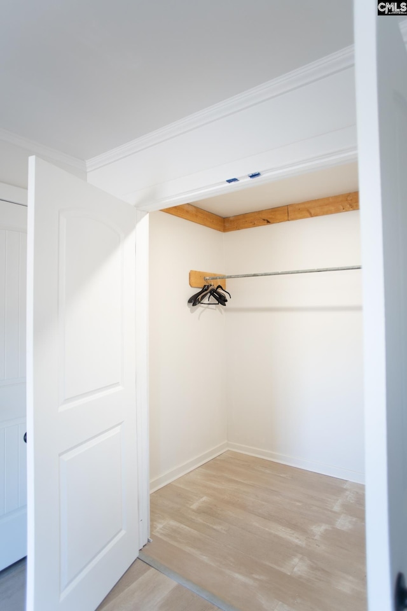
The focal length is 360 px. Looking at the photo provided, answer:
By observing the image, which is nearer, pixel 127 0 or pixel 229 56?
pixel 127 0

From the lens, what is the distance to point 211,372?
3.64 metres

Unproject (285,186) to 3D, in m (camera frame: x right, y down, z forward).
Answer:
(0.66, -0.96, 2.88)

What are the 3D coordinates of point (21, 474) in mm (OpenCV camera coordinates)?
(-1083, 1003, 2119)

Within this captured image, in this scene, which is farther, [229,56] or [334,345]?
[334,345]

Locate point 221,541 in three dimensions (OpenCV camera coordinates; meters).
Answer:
(0.12, 1.50, 2.27)

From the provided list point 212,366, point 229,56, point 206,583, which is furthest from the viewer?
point 212,366

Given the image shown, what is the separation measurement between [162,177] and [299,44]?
960mm

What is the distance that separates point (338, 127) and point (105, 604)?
247 cm

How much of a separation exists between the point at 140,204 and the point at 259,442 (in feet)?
8.54

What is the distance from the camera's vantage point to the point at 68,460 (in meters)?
1.60

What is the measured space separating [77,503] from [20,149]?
1984 mm

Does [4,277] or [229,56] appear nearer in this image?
[229,56]

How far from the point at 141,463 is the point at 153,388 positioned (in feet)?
2.63

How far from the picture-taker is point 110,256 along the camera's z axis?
193 cm

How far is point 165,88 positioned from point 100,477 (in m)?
1.92

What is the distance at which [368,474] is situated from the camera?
22.1 inches

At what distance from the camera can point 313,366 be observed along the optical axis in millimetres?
3264

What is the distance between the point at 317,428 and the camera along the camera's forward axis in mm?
3225

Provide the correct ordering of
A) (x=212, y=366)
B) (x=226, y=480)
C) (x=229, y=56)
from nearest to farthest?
(x=229, y=56) → (x=226, y=480) → (x=212, y=366)

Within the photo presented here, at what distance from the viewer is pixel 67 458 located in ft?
5.23

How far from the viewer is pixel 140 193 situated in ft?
7.11

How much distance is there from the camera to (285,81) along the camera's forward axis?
1.61 m
